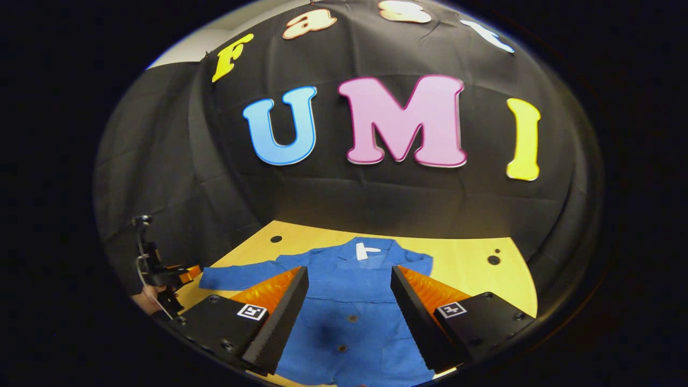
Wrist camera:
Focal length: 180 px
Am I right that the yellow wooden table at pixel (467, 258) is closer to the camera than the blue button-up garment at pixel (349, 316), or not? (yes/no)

no

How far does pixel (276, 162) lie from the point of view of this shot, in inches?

Roughly 23.8 inches from the viewpoint.

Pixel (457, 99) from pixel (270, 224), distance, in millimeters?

It's about 971 millimeters.

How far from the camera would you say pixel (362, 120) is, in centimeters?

About 45.6 centimeters from the camera.

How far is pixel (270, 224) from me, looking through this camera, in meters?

It's roughly 0.810 meters from the lens.

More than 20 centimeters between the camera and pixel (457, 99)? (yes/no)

yes

